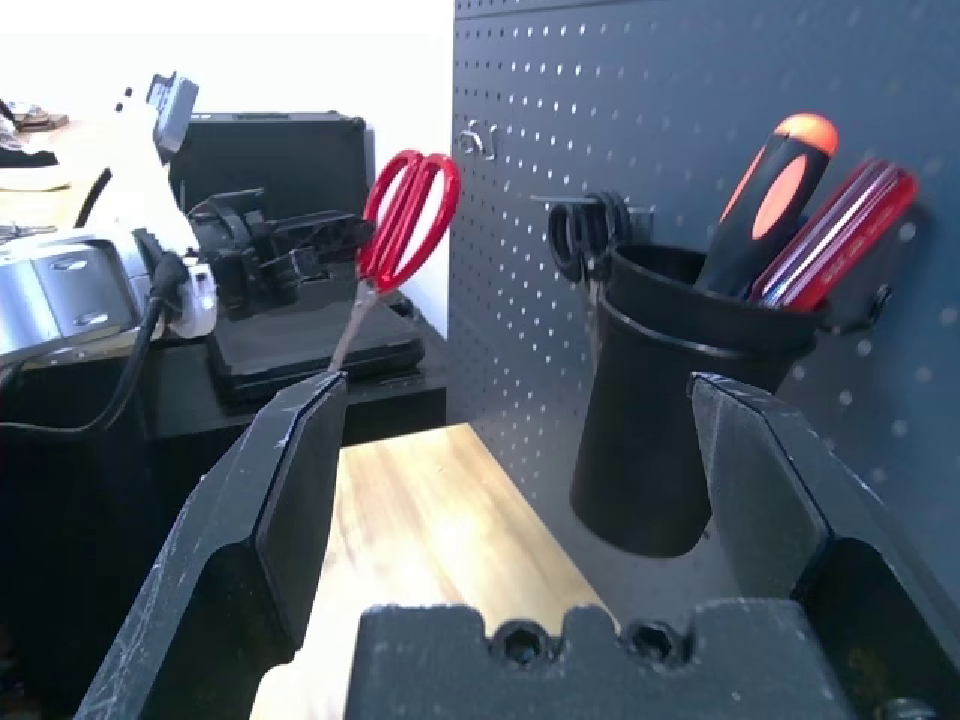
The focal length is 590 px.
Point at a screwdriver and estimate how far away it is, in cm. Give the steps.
Location: (771, 195)
Opposite edges: (735, 189), (796, 221)
Size in the image = √((796 − 735)² + (221 − 189)²) = 69 px
Actual size ≈ 2.5 cm
Depth = focal length × actual size / size in the image = 590 × 2.5 / 69 = 21.4 cm
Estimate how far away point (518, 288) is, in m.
0.519
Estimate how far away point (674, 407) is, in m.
0.216
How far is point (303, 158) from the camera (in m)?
1.320
